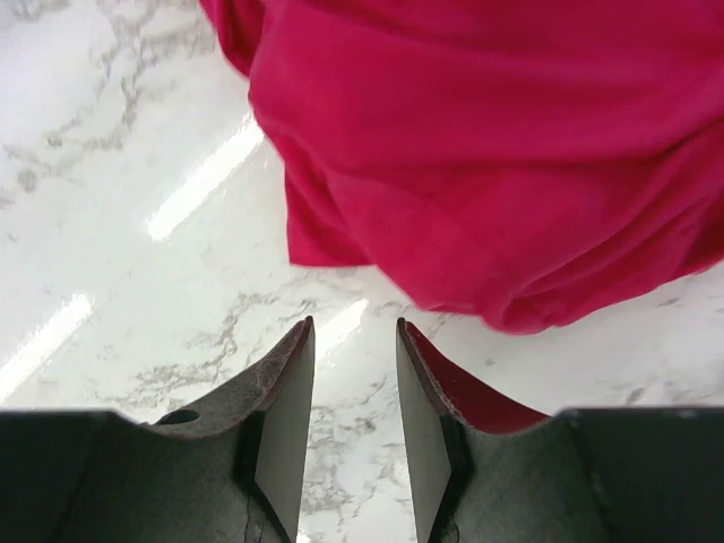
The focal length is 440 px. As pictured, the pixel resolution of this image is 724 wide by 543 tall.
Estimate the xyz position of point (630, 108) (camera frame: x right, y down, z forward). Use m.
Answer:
(0.107, -0.065, 0.173)

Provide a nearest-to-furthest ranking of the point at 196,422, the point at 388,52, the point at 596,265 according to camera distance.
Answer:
the point at 196,422 → the point at 388,52 → the point at 596,265

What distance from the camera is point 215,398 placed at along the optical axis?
0.09 m

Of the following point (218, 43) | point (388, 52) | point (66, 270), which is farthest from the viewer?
point (66, 270)

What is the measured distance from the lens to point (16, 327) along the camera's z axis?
0.28 metres

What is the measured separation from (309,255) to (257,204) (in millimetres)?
42

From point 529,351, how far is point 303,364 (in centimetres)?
16.3

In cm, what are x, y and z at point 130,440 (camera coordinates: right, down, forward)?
(-2.0, 1.5, 3.9)

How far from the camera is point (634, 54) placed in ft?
0.56

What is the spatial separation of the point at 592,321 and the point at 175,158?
244 mm

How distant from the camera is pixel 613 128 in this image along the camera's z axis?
17.2 centimetres

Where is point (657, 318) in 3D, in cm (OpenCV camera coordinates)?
(15.7, 2.4, 23.1)

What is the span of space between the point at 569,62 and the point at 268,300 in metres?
0.19

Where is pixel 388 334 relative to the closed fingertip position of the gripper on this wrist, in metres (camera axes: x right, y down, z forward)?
(0.018, 0.014, 0.101)

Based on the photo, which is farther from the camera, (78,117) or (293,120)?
(78,117)

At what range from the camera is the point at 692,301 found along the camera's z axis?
0.23 meters

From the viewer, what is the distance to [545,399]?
24.7 cm

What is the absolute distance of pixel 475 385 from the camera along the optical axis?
0.09 meters

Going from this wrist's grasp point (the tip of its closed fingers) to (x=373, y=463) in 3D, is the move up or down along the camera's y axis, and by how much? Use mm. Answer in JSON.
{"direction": "down", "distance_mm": 95}

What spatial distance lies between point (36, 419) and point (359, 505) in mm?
277

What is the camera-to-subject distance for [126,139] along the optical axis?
24.5 cm

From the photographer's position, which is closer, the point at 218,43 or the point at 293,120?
the point at 293,120

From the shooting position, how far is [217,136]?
239 millimetres

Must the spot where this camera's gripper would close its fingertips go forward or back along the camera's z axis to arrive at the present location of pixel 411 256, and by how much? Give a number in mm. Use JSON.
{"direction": "forward", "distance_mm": 45}

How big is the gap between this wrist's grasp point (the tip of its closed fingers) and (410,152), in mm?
76

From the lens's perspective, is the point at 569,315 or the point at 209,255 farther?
the point at 209,255
